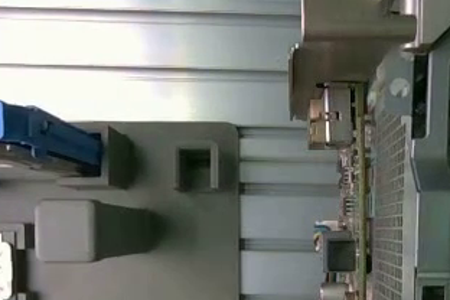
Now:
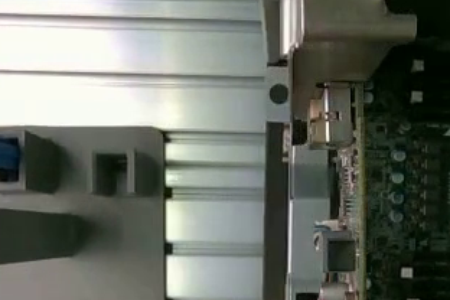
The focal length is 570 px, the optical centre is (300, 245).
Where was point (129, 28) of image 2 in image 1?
[201, 23]
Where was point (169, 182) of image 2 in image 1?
[243, 178]
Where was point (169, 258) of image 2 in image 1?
[243, 255]
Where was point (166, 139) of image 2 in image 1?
[241, 134]
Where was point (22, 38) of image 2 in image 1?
[96, 33]
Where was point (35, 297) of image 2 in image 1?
[109, 294]
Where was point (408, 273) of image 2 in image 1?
out of view
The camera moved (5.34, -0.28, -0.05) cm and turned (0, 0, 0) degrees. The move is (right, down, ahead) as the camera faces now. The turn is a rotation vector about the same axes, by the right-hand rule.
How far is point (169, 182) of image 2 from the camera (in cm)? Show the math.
Same point in image 1: (243, 178)
Lens distortion: small
With the camera's turn undone = (243, 178) rotated by (0, 0, 0) degrees = (243, 178)
Disparity in x = 243 - 169 = 74 px
Pixels from centre = 243 - 300 = -57 px
Depth = (focal length * move right - pixels from centre * move ahead) / disparity = (570 * 5.34 - (-57) * (-0.05)) / 74 = (3043.8 - 2.85) / 74 = 3040.95 / 74 = 41.1 cm
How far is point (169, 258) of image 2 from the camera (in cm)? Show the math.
Same point in image 1: (243, 255)
Lens distortion: small
With the camera's turn undone = (243, 255) rotated by (0, 0, 0) degrees = (243, 255)
Disparity in x = 243 - 169 = 74 px
Pixels from centre = 243 - 300 = -57 px
Depth = (focal length * move right - pixels from centre * move ahead) / disparity = (570 * 5.34 - (-57) * (-0.05)) / 74 = (3043.8 - 2.85) / 74 = 3040.95 / 74 = 41.1 cm
